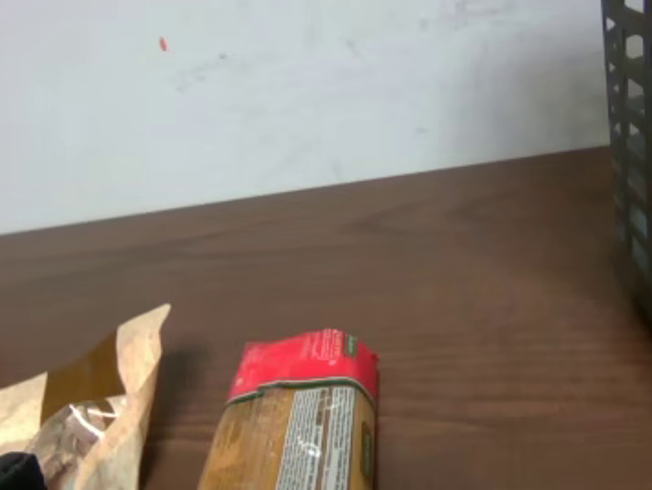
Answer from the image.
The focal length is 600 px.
Measured from the camera, the point at (x=481, y=214) is 52.3 cm away.
Comparing how far the point at (x=649, y=101) and the point at (x=322, y=194) are from the camera, the farther is the point at (x=322, y=194).
The camera is separated from the point at (x=84, y=238) by 63.8 cm.
A straight line from the point at (x=302, y=474) to the point at (x=322, y=194) would be 39.1 cm long.
From where the picture was taken, the point at (x=280, y=63) is about 58.2 cm away.
